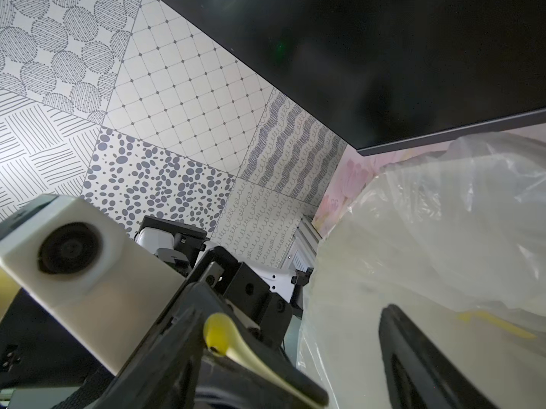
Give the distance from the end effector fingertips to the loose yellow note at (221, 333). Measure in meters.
about 0.027 m
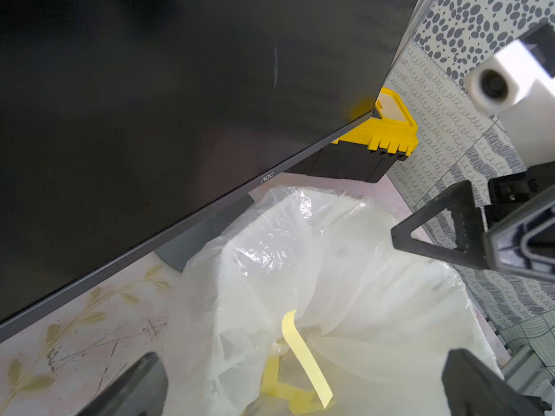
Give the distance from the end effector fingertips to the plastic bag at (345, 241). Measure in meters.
about 0.202 m
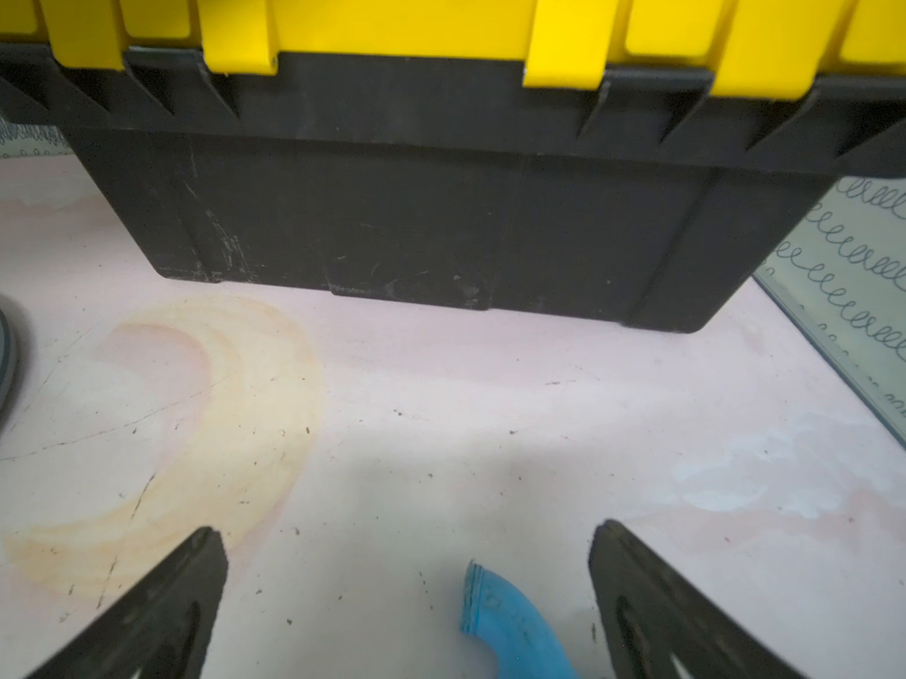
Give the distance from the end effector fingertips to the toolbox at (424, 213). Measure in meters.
about 0.131 m
